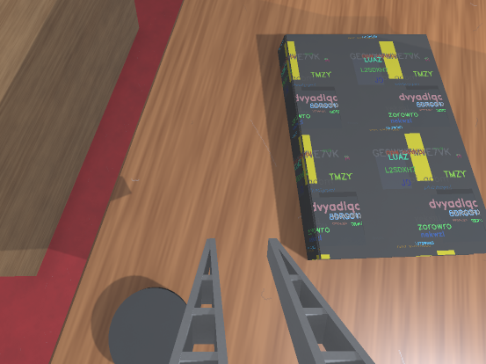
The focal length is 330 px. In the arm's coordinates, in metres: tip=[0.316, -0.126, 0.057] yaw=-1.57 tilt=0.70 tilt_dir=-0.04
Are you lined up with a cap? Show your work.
Cap: pixel (146, 334)
Going straight down, the gripper lands at: (221, 256)
Gap right in the image ~ -0.051 m
Gap up in the image ~ -0.048 m
Image right, in the arm's axes = (cos(yaw), sin(yaw)) = (cos(-1.57), sin(-1.57)) = (0.001, -1.000)
Image up, in the arm's axes = (-sin(yaw), cos(yaw)) = (1.000, 0.001)
Move = gap right * image right + gap up * image up = -0.051 * (0.001, -1.000) + (-0.048) * (1.000, 0.001) = (-0.048, 0.051) m
Goal = tip + move = (0.316, -0.126) + (-0.048, 0.051) = (0.268, -0.075) m
Distance to move = sqrt((-0.048)**2 + 0.051**2) = 0.070 m
Lined up (within 0.02 m)? 0.070 >= 0.02, so no
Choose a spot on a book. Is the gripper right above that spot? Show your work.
Book: pixel (378, 150)
Going straight down, the gripper lands at: (221, 256)
Gap right in the image ~ 0.118 m
Gap up in the image ~ 0.076 m
Image right, in the arm's axes = (cos(yaw), sin(yaw)) = (cos(-1.57), sin(-1.57)) = (0.001, -1.000)
Image up, in the arm's axes = (-sin(yaw), cos(yaw)) = (1.000, 0.001)
Move = gap right * image right + gap up * image up = 0.118 * (0.001, -1.000) + 0.076 * (1.000, 0.001) = (0.076, -0.118) m
Goal = tip + move = (0.316, -0.126) + (0.076, -0.118) = (0.392, -0.244) m
Distance to move = sqrt(0.076**2 + (-0.118)**2) = 0.140 m
Lined up (within 0.02 m)? 0.140 >= 0.02, so no
